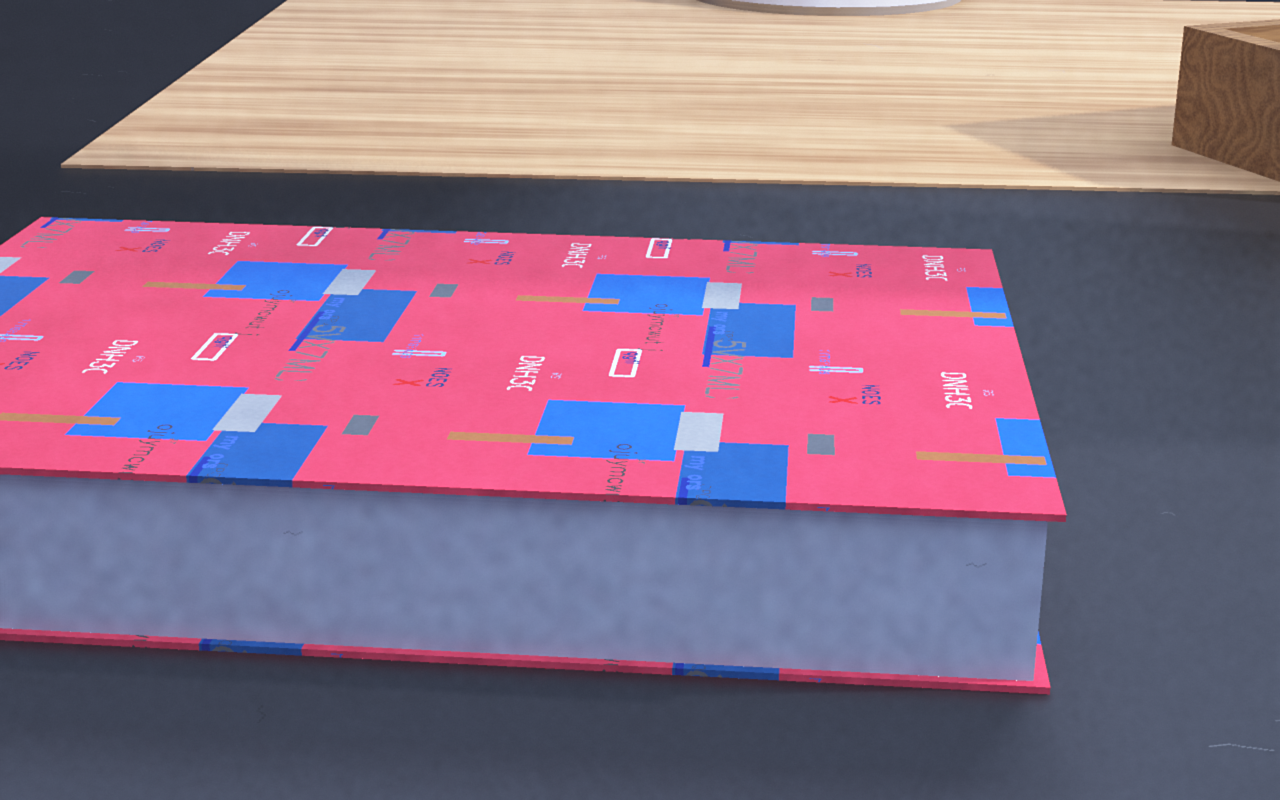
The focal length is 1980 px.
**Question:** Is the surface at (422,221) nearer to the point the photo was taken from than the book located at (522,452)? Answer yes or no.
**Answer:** no

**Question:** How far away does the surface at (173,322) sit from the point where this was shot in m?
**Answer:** approx. 0.316m

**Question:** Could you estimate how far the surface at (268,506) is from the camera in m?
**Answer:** approx. 0.258m

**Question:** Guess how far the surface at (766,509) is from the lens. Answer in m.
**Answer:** approx. 0.252m

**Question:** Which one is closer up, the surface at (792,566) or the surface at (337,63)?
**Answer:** the surface at (792,566)

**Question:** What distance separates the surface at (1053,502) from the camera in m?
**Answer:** approx. 0.251m

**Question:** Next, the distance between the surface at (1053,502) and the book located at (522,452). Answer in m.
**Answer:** approx. 0.070m

